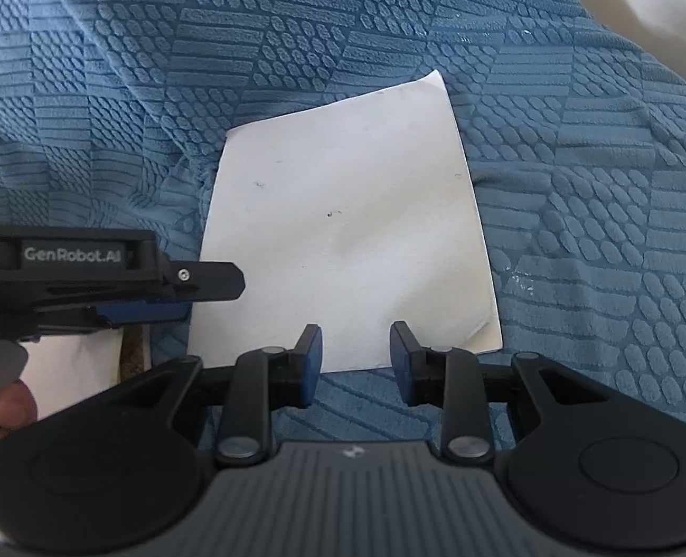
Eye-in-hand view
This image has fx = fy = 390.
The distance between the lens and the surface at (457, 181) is nineteen centimetres.
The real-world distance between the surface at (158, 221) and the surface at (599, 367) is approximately twenty-nine centimetres.
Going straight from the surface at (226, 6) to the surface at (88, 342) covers twenty-four centimetres.
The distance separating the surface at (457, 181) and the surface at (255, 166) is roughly thirteen centimetres.
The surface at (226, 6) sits twenty centimetres from the camera.
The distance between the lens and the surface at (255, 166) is twenty-five centimetres.
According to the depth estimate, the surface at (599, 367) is thirteen centimetres from the camera.
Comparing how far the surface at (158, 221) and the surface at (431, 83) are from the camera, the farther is the surface at (158, 221).
